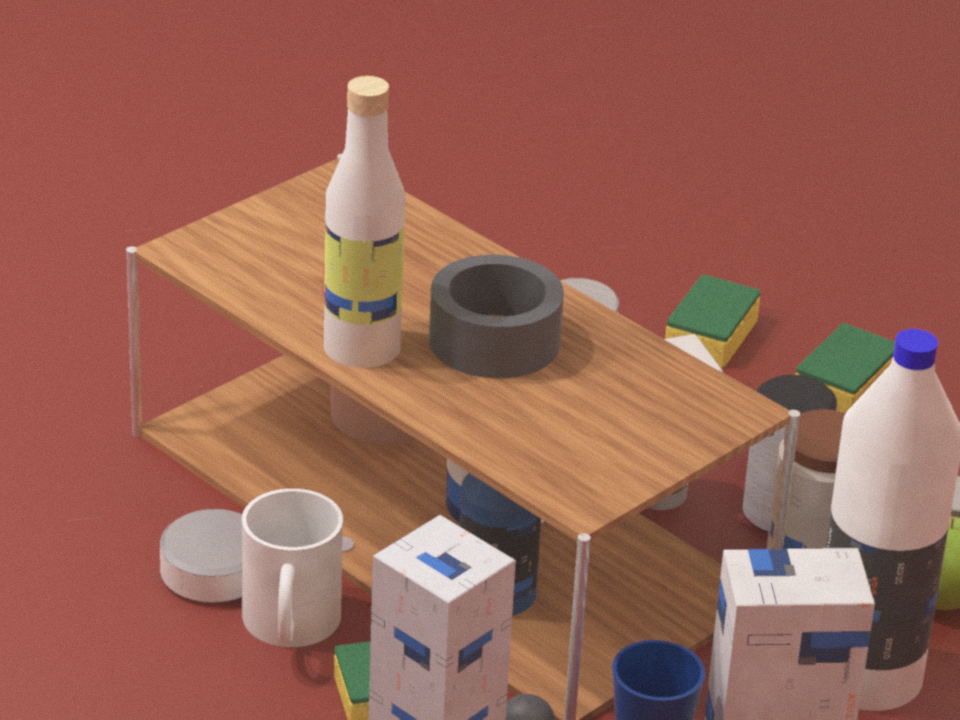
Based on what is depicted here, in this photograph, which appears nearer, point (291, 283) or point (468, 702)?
point (468, 702)

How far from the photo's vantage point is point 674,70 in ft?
9.978

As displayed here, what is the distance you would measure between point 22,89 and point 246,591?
2.939ft

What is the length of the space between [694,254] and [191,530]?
66.3 centimetres

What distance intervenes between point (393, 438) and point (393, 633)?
0.443 m

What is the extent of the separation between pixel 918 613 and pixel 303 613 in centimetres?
46.8

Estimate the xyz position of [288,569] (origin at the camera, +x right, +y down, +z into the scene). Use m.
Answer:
(-0.145, 0.159, 2.182)

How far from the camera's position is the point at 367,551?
232.8 cm

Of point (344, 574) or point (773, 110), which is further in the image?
point (773, 110)

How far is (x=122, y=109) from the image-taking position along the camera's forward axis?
292.3 cm

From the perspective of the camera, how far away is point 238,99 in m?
2.950

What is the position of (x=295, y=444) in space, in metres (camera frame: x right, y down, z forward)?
(-0.156, 0.072, 2.445)

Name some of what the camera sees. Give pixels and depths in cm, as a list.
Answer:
- sponge (716, 316): 258.8 cm

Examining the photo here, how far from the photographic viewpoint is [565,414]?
218.9 cm

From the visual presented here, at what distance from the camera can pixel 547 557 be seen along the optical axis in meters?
2.331

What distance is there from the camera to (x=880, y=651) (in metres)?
2.171

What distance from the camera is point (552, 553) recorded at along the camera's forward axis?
2336 millimetres
